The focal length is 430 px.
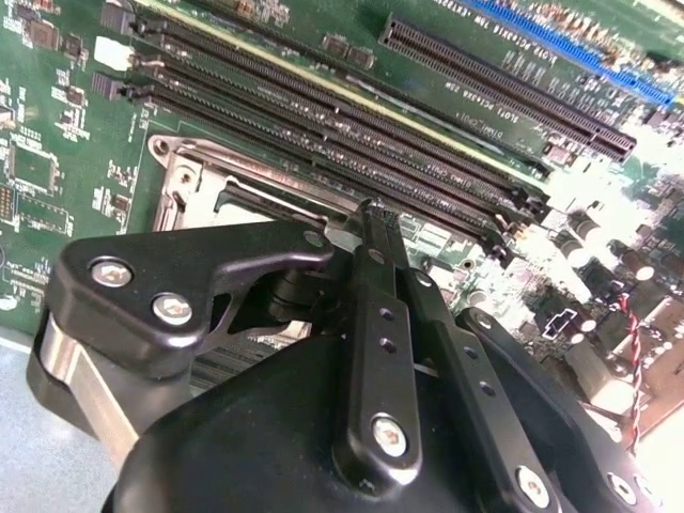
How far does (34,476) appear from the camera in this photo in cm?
16.1

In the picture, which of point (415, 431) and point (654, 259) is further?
point (654, 259)

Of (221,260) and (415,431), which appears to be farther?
(221,260)

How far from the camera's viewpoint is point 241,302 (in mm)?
103

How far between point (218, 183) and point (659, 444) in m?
0.192

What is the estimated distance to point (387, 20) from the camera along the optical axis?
0.129m

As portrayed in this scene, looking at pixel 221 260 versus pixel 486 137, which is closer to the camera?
pixel 221 260

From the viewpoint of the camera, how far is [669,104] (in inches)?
5.13

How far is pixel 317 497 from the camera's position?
0.058 metres

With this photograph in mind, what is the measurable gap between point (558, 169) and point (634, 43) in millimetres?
62

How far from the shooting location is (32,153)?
0.159 metres

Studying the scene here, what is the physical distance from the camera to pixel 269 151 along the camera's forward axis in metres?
0.149

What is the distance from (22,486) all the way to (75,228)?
0.326 feet

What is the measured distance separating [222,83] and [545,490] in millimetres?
138

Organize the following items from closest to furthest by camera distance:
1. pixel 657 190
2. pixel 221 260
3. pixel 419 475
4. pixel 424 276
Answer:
pixel 419 475
pixel 221 260
pixel 424 276
pixel 657 190

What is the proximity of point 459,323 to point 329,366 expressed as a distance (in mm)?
52

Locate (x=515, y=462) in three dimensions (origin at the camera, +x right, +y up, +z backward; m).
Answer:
(0.029, -0.034, -0.069)

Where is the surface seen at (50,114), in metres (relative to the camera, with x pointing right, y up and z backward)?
(-0.105, 0.050, -0.152)

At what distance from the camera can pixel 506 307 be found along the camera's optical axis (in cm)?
18.0

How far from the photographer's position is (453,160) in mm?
148

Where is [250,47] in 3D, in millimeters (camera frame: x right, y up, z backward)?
(-29, 66, -135)

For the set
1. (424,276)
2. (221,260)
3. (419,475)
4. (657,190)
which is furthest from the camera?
(657,190)

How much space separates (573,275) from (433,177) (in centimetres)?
7.4
